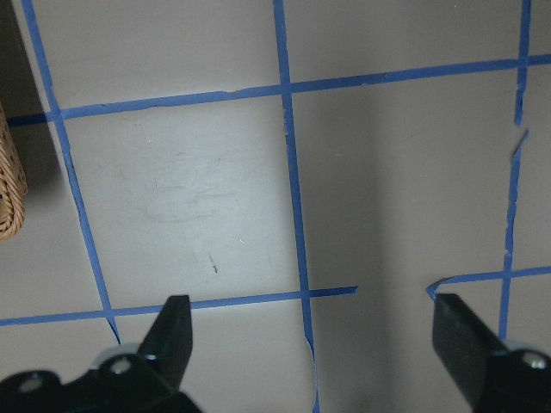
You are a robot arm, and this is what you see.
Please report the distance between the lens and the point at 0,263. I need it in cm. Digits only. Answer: 46.6
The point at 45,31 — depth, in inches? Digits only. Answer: 15.4
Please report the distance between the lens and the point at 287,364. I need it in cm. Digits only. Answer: 51.4
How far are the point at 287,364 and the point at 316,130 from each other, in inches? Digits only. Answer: 11.7
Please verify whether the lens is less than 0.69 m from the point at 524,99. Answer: yes
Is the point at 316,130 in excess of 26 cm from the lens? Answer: yes
